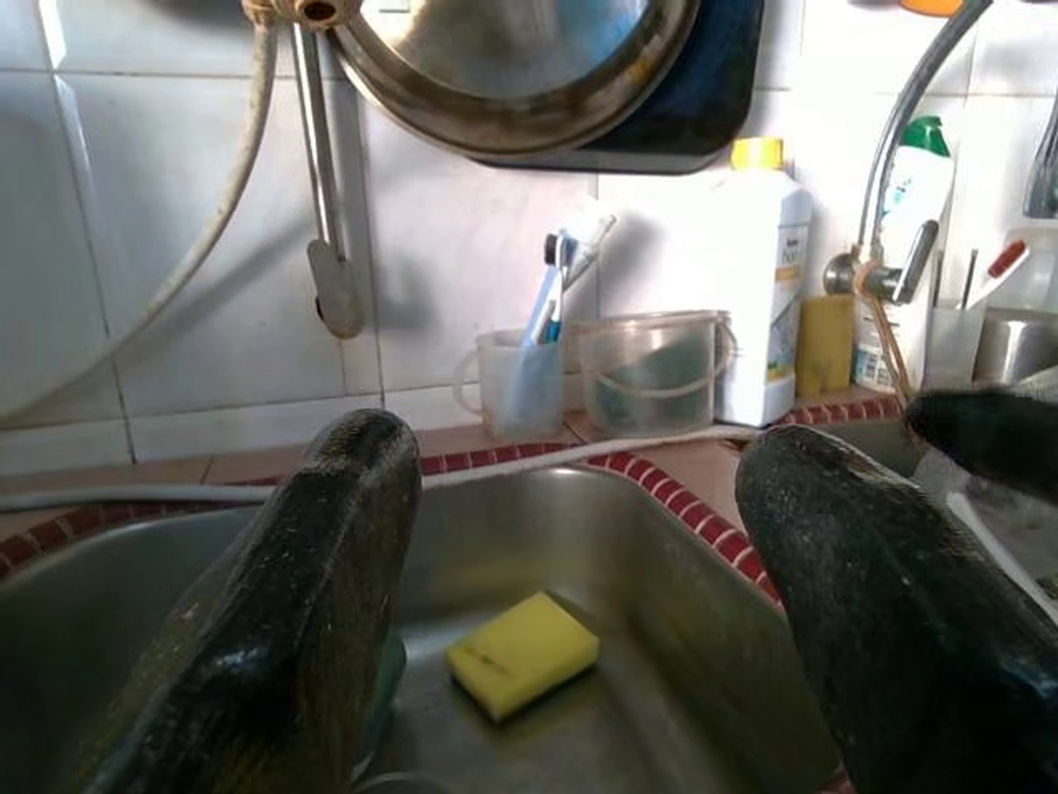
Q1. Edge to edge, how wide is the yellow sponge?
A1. roughly 9.5 cm

